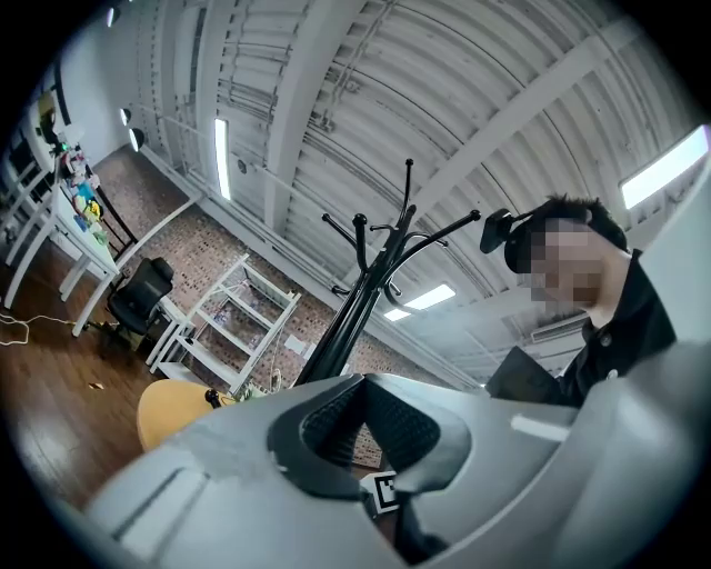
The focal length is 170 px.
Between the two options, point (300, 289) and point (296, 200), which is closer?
point (296, 200)

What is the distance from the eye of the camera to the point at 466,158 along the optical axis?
3.185ft

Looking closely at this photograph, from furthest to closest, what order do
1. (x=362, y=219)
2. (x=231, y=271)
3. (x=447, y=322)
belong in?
(x=447, y=322)
(x=231, y=271)
(x=362, y=219)

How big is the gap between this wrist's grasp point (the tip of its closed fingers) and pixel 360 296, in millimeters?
196

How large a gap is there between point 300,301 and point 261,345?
1186mm

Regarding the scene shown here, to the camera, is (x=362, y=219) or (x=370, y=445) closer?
(x=362, y=219)

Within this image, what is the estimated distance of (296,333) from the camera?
2.671 m

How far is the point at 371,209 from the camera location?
196.2 centimetres

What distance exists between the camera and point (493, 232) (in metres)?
0.258

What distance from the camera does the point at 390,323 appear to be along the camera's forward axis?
318.2 cm

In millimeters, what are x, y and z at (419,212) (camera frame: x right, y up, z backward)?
(546, 759, -1494)

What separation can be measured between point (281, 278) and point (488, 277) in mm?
3276

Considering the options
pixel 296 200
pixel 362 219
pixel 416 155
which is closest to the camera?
pixel 362 219

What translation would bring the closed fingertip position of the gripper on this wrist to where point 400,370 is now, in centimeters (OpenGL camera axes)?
(79.8, -166.7, -326.2)

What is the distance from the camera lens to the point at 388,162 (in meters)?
1.452

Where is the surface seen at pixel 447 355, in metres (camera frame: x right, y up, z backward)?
(2.173, -1.661, -3.923)

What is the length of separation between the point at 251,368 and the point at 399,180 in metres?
3.148

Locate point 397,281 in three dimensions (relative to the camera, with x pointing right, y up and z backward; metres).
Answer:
(0.562, 0.151, -2.718)

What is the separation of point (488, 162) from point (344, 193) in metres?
1.599

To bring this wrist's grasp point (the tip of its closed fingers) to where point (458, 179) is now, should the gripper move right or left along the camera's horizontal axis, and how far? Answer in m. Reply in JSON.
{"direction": "right", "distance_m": 0.766}

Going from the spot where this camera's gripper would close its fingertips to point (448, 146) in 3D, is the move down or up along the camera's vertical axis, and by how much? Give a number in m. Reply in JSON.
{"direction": "up", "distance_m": 1.333}

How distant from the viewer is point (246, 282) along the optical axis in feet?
6.768

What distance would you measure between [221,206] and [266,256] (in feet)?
5.066

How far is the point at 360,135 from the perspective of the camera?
1320mm

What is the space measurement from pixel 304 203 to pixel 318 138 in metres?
0.997

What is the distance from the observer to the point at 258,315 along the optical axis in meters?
1.955

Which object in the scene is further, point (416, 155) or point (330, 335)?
point (416, 155)
